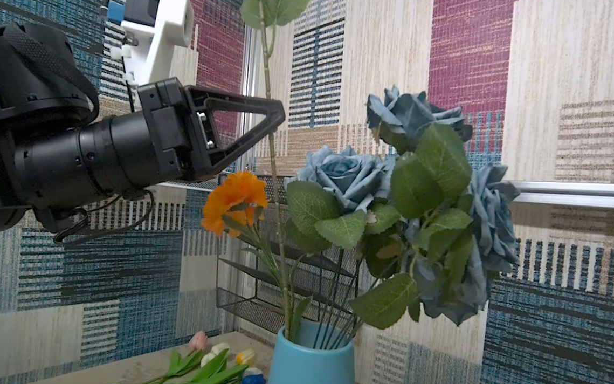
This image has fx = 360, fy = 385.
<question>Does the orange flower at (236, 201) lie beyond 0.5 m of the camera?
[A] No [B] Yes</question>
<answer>[A] No</answer>
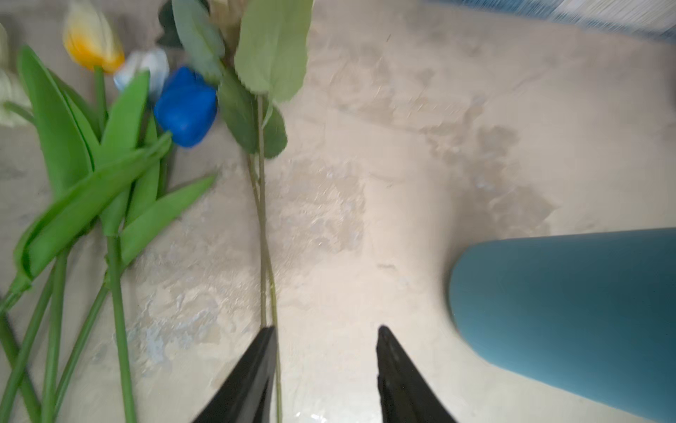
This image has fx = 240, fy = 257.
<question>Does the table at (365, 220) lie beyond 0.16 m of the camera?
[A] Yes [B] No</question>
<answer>[A] Yes</answer>
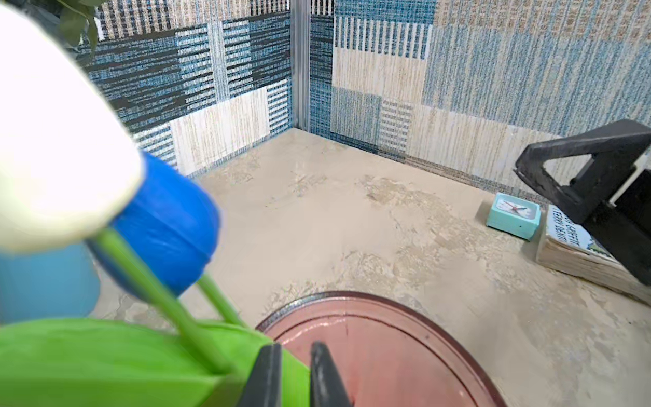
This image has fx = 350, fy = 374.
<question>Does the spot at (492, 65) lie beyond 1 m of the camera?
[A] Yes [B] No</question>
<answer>[B] No</answer>
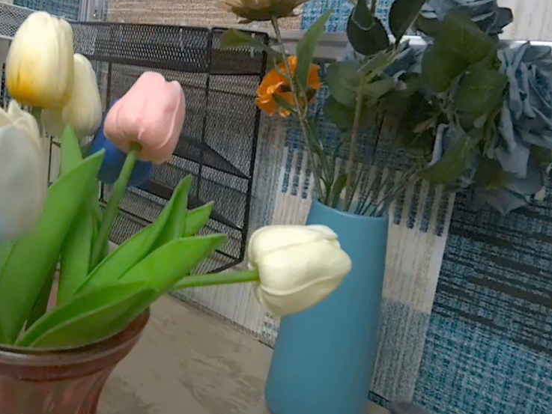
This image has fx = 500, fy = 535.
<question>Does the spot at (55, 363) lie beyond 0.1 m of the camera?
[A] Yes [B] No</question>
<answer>[A] Yes</answer>
